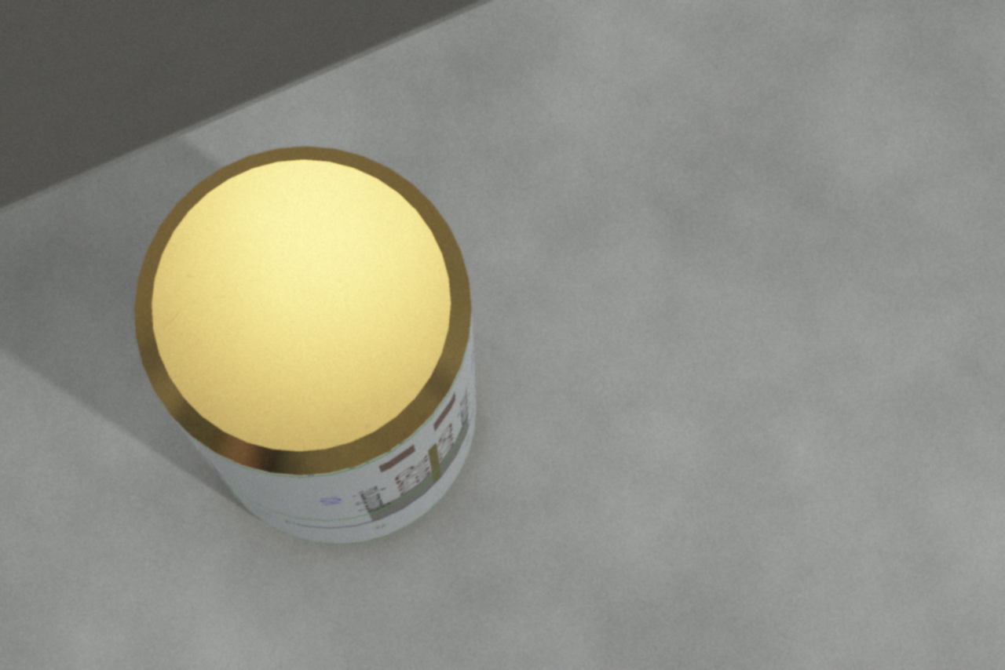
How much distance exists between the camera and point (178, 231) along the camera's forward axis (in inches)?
17.79

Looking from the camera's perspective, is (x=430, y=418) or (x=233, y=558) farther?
(x=233, y=558)

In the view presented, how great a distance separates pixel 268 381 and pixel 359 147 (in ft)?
0.485

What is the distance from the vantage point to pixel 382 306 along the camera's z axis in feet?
1.473

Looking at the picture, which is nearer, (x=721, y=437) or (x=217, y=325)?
(x=217, y=325)

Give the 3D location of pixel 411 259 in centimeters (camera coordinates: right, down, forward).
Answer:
(-1.8, -1.5, 45.1)

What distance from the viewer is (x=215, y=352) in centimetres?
44.7

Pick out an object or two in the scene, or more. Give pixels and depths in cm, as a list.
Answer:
- can [314,340]: 44.8 cm

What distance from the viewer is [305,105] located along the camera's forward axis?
58.5 centimetres

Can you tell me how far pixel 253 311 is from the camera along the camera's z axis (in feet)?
1.472

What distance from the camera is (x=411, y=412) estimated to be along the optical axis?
0.446 m

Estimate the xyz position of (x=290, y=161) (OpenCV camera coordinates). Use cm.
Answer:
(-4.2, -3.4, 45.5)

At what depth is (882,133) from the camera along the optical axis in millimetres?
584

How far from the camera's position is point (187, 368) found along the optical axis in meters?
0.446

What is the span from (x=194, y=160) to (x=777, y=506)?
0.554 feet

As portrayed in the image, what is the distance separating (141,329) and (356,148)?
143 mm

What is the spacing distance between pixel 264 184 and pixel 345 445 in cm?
5.4
